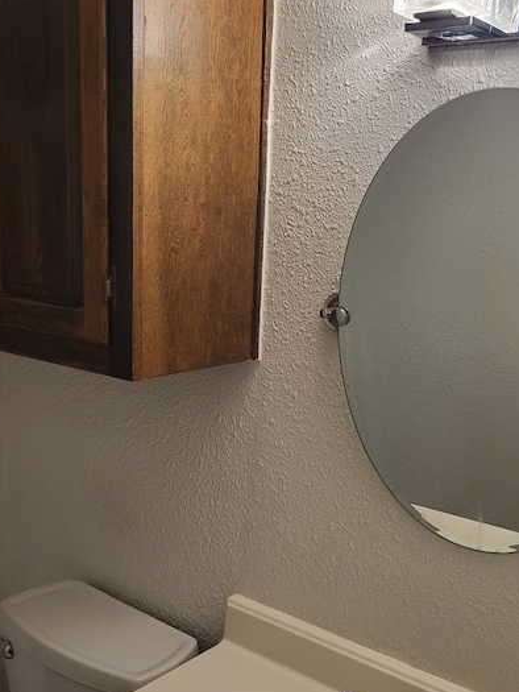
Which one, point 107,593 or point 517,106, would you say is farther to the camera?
point 107,593

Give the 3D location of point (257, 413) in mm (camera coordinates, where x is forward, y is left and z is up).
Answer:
(1474, 3, -112)

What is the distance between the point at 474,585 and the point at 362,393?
32cm

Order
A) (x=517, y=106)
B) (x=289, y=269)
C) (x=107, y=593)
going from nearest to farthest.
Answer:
1. (x=517, y=106)
2. (x=289, y=269)
3. (x=107, y=593)

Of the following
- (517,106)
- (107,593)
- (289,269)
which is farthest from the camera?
(107,593)

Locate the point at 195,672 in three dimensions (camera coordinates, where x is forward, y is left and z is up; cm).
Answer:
(141, 10, -53)

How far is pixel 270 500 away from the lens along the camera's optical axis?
1470mm

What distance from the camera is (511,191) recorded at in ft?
3.82

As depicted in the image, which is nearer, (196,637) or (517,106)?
(517,106)

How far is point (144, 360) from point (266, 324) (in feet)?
0.84

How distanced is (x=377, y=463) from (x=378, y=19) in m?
0.63

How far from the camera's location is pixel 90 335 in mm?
1277

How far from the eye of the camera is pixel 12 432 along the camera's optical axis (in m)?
1.94

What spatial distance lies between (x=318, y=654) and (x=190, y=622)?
1.05 ft

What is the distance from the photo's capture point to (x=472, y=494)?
122 centimetres

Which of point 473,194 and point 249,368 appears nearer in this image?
point 473,194

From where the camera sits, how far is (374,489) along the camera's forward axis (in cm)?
132

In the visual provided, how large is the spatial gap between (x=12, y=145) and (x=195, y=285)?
341 millimetres

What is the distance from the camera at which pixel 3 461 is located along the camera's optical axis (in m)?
1.97

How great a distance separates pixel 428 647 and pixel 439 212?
2.07ft

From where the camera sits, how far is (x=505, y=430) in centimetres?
118

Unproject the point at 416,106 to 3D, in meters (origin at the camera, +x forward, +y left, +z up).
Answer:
(1.23, -0.21, 0.32)

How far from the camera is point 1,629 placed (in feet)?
5.47
